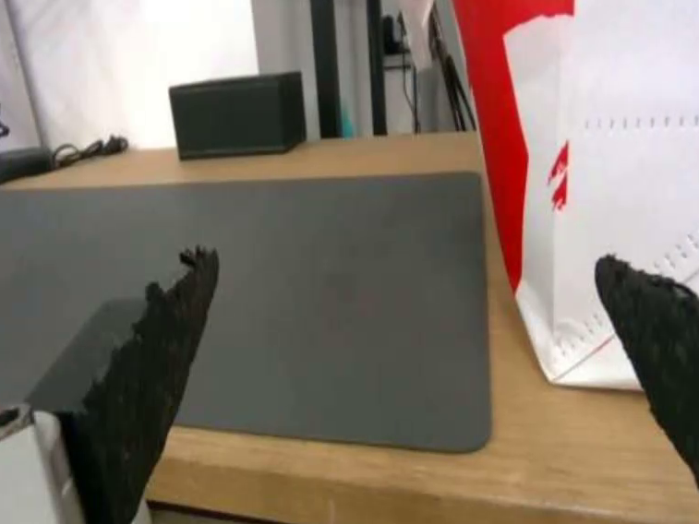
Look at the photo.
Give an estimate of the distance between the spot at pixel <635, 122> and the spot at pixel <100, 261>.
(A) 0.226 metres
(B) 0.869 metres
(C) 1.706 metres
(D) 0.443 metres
D
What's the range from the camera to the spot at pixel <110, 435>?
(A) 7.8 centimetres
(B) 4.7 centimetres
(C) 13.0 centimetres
A
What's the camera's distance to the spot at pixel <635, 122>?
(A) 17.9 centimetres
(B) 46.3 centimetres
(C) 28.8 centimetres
A
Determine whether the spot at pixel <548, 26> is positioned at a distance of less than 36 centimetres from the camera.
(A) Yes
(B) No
A
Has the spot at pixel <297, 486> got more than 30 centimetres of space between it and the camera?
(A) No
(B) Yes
A
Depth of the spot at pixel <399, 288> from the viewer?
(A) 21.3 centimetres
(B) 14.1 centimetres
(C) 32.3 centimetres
C
